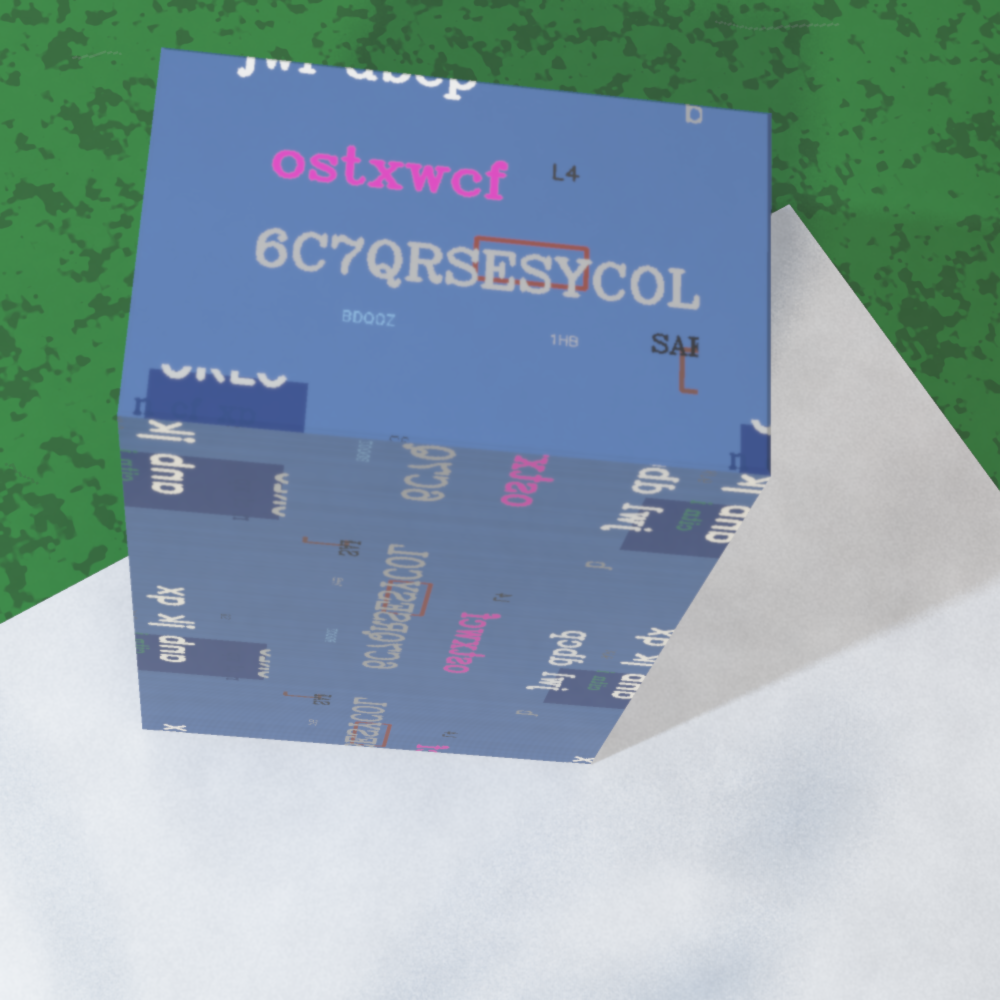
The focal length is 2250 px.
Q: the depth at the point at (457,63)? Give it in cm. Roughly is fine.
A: 53
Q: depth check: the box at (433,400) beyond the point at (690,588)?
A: no
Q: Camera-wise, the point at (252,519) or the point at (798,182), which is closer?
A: point at (252,519)
